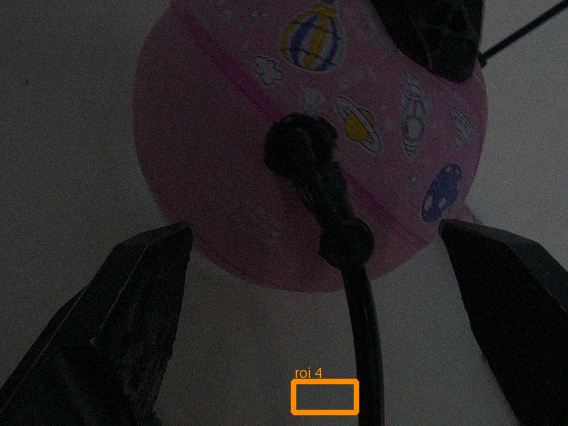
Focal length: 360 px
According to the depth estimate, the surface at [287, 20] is 10.4 cm from the camera.
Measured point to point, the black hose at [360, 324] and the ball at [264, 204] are 4.5 cm apart.
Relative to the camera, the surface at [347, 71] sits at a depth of 11.1 cm.
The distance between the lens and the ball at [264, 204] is 11.3 cm.
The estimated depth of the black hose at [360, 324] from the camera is 10.1 cm.
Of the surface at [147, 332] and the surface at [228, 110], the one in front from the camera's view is the surface at [147, 332].
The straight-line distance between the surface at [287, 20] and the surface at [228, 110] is 3.1 cm.
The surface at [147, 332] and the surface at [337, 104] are 8.2 cm apart.
